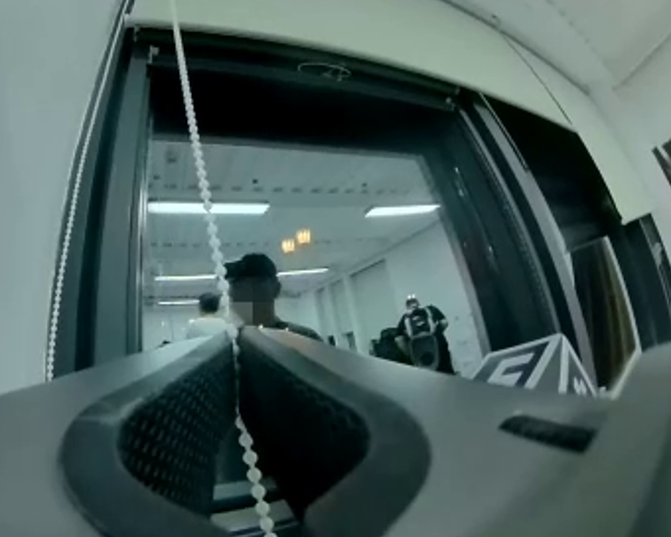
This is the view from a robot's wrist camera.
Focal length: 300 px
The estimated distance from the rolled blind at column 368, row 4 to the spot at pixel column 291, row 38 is forty-one centimetres.
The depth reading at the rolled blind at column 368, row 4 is sixty-five centimetres.
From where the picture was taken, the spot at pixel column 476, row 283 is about seventy-five centimetres away.
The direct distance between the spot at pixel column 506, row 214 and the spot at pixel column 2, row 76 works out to eighty-five centimetres.
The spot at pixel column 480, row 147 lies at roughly seventy-one centimetres from the camera.
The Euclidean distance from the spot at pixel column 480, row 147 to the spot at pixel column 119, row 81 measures seventy-nine centimetres.
